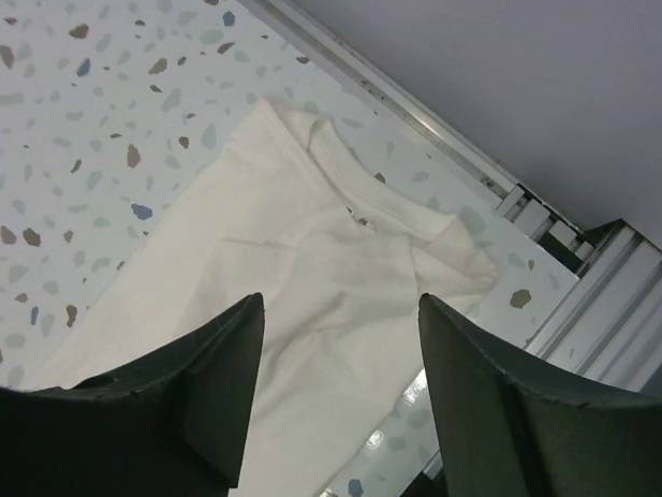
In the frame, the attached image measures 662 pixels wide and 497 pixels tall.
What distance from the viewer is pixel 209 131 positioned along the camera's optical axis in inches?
15.34

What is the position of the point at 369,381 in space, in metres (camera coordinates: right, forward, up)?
(0.032, 0.347, -0.110)

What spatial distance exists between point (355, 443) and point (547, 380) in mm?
301

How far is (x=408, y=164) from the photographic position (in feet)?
1.222

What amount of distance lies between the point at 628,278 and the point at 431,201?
0.176 m

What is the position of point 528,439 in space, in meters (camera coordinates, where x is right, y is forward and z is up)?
(0.029, 0.061, -0.028)

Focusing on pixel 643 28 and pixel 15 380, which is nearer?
pixel 643 28

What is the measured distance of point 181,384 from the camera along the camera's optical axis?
7.6 cm

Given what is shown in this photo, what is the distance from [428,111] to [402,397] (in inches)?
10.55

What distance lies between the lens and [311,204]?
372 mm

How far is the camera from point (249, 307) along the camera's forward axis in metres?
0.130

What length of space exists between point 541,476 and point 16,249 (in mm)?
453

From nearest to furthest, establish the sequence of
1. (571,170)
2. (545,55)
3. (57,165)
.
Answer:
(545,55) → (571,170) → (57,165)

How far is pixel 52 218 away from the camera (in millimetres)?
388

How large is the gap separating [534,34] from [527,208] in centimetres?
16.1

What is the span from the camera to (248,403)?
4.95 inches

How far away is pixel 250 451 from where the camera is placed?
0.346m

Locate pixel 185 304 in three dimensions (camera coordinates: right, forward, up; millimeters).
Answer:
(-126, 368, -48)

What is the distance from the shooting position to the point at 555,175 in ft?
1.175

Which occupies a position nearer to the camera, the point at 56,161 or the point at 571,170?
the point at 571,170

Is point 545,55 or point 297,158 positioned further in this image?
point 297,158

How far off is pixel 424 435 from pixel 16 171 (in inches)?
17.09

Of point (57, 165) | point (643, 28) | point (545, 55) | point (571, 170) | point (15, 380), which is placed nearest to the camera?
point (643, 28)
